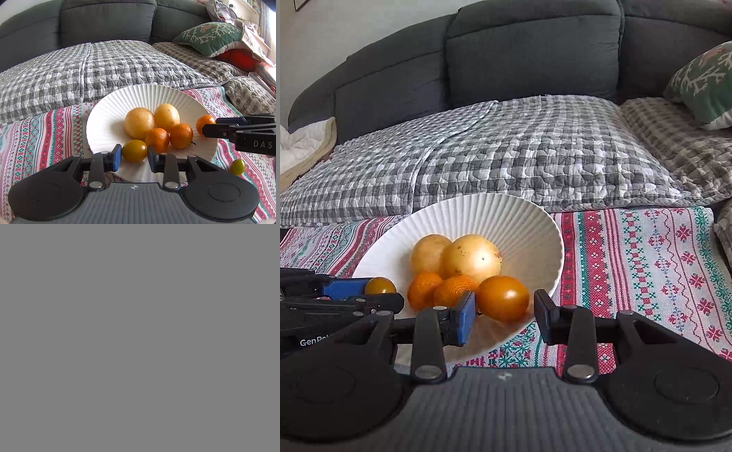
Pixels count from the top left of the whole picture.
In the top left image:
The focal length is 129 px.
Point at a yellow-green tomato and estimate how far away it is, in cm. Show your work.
Pixel: (134, 151)
Opposite edges: (134, 139), (134, 163)
Size in pixels = 163 − 139 = 24 px
True size ≈ 2.8 cm
Depth = focal length × true size / size in pixels = 129 × 2.8 / 24 = 15.0 cm
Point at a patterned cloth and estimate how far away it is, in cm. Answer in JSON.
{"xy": [43, 131], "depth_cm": 21.8}
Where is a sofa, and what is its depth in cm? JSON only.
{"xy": [107, 21], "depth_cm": 56.5}
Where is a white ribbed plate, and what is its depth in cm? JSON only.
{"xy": [107, 110], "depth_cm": 22.7}
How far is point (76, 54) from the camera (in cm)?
44.4
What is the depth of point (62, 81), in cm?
26.2
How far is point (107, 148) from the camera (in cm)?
17.4
